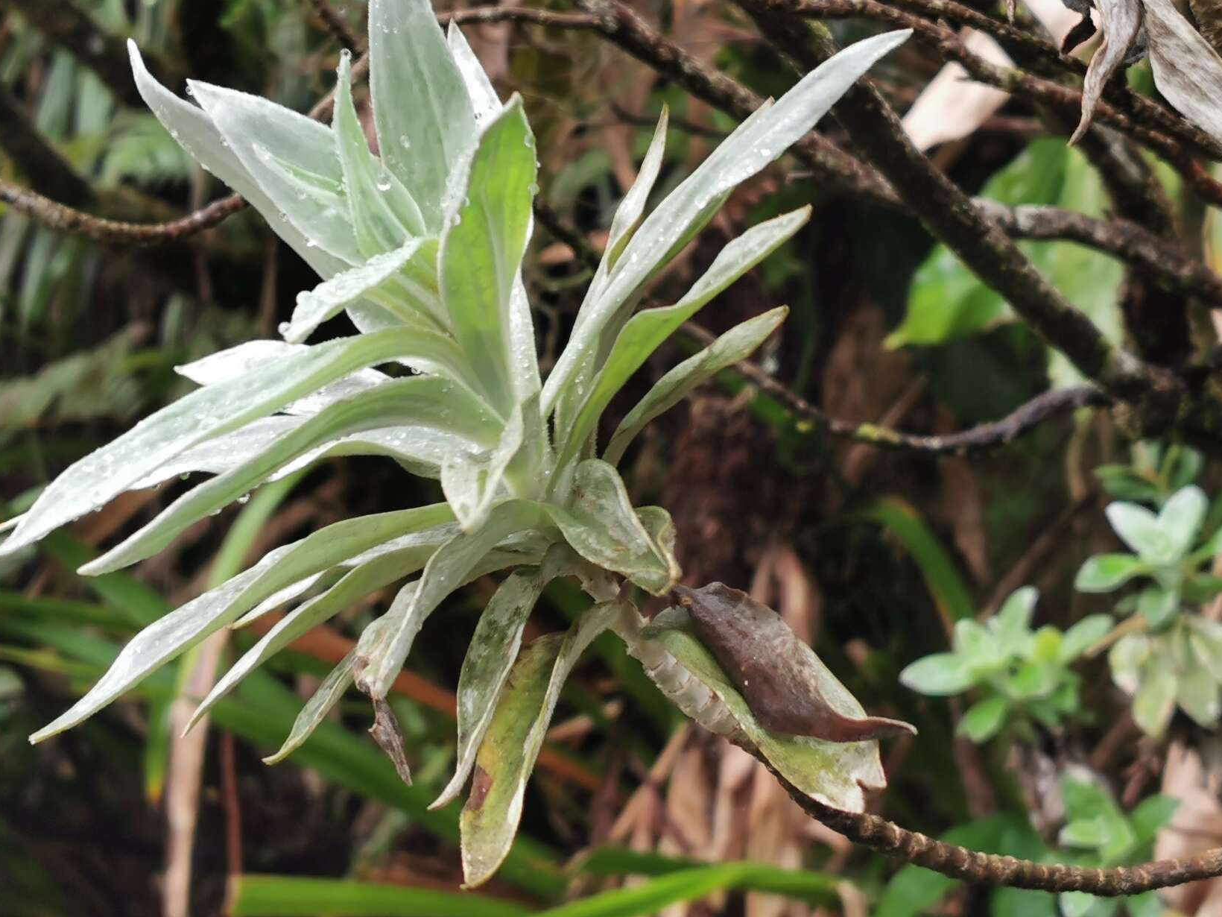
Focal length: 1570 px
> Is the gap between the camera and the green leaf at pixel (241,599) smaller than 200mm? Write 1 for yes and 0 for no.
0
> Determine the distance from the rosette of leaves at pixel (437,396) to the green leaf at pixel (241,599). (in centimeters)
Roughly 7.7cm.
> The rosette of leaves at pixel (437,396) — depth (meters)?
It's about 0.440m away.
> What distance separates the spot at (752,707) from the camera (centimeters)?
Estimated at 40.0cm.
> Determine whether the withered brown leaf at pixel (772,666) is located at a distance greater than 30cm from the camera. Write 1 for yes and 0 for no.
1
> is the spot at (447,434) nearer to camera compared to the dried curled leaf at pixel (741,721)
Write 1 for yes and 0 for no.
0
